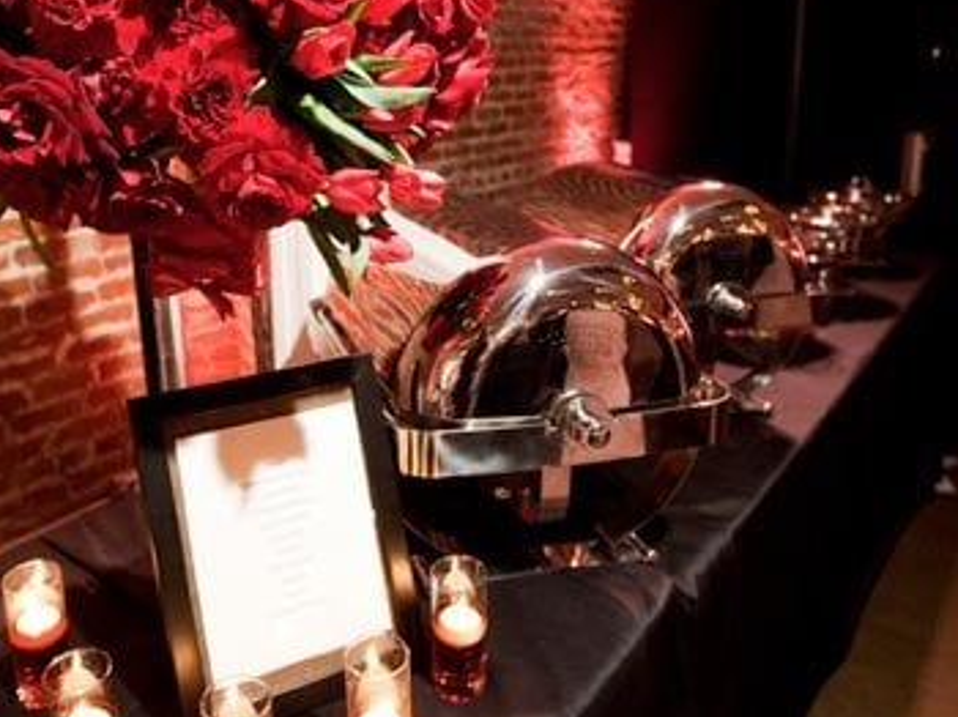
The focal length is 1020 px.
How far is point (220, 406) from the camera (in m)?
0.706
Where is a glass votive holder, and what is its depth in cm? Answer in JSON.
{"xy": [458, 628], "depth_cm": 73.8}
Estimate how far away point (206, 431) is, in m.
0.702
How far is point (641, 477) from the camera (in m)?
0.922
